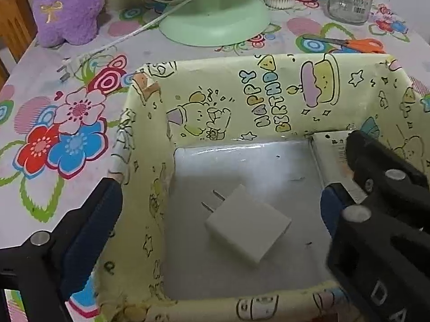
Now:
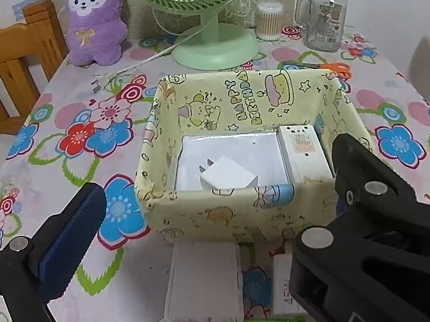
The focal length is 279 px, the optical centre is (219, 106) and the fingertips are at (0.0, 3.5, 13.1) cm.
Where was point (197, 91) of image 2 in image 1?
[195, 87]
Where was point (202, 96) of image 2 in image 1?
[203, 95]
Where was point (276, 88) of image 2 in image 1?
[316, 82]
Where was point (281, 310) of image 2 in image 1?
out of view
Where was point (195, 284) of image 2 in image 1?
out of view
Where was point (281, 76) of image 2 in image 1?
[325, 63]
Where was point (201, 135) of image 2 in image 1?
[201, 147]
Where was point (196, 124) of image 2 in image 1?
[195, 134]
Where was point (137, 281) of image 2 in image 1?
out of view
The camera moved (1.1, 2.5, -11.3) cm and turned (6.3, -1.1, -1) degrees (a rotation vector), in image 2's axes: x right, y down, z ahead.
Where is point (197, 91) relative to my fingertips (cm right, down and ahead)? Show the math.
Match in image 1: (195, 87)
Lens distortion: small
Without the rotation = (195, 87) rotated by (-6.3, 1.1, 1) degrees = (200, 117)
Parallax in y = 117 - 91 = 26 px
Pixels from centre = 117 - 106 = 11 px
Depth = (focal length * move down - pixels from centre * move ahead) / parallax = (279 * 2.5 - 11 * (-11.3)) / 26 = (697.5 - (-124.3)) / 26 = 821.8 / 26 = 31.6 cm
Right of the camera = (x - centre x) * depth / focal length = (197 - 219) * 31.6 / 279 = -2.5 cm
Down from the camera = (y - centre y) * depth / focal length = (91 - 106) * 31.6 / 279 = -1.7 cm
From the fingertips = (right, down, depth) - fingertips = (-2.5, -1.7, 31.6) - (0.0, 3.5, 13.1) = (-2.5, -5.2, 18.5) cm
Is that point where the fingertips would close? no
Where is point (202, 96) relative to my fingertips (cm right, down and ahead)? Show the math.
Match in image 1: (203, 95)
Lens distortion: small
Without the rotation = (203, 95) rotated by (-6.3, 1.1, 1) degrees = (208, 125)
Parallax in y = 125 - 96 = 29 px
Pixels from centre = 125 - 106 = 19 px
Depth = (focal length * move down - pixels from centre * move ahead) / parallax = (279 * 2.5 - 19 * (-11.3)) / 29 = (697.5 - (-214.7)) / 29 = 912.2 / 29 = 31.5 cm
Right of the camera = (x - centre x) * depth / focal length = (202 - 219) * 31.5 / 279 = -1.9 cm
Down from the camera = (y - centre y) * depth / focal length = (96 - 106) * 31.5 / 279 = -1.1 cm
From the fingertips = (right, down, depth) - fingertips = (-1.9, -1.1, 31.5) - (0.0, 3.5, 13.1) = (-1.9, -4.6, 18.4) cm
Is that point where the fingertips would close? no
